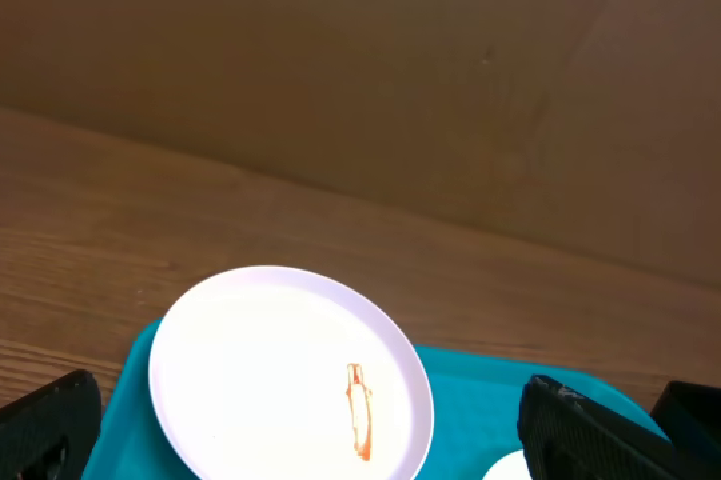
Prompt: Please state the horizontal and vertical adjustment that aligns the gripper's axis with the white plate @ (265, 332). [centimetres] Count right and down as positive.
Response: [-3.4, 13.2]

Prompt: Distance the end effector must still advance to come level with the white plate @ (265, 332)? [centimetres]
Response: 19.1

